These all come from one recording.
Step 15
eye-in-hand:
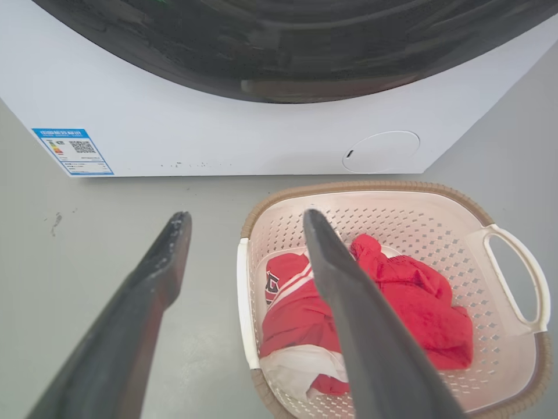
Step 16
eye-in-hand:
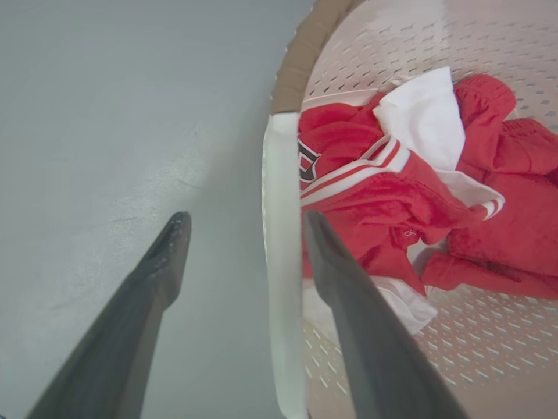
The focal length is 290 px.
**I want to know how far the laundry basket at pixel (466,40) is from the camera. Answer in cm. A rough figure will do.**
18 centimeters

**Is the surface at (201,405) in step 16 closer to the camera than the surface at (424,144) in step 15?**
yes

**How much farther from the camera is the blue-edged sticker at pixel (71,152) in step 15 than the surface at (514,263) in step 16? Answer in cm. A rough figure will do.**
14 centimeters

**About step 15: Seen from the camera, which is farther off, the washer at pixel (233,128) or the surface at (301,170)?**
the surface at (301,170)

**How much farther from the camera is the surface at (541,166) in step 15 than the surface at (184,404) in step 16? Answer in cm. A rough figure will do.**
32 centimeters

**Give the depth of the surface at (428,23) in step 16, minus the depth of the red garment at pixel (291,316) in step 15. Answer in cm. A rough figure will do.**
-20 centimeters

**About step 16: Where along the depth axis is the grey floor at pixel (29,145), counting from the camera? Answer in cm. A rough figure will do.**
23 centimeters

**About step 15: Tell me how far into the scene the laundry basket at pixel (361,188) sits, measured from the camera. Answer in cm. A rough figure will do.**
34 centimeters

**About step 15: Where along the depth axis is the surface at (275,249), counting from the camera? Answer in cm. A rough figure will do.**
43 centimeters

